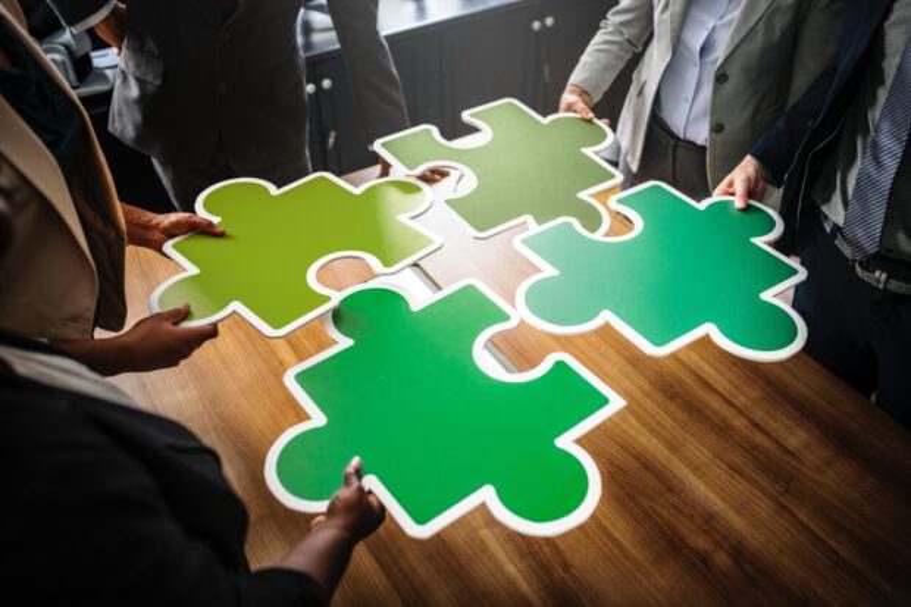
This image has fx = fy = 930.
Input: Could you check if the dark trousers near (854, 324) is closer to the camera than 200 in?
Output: yes
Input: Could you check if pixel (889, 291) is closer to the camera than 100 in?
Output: yes
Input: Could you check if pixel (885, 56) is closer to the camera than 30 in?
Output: no
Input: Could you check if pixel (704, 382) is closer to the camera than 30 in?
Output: no
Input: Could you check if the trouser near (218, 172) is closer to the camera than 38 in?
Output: no
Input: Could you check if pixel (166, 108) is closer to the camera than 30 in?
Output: no
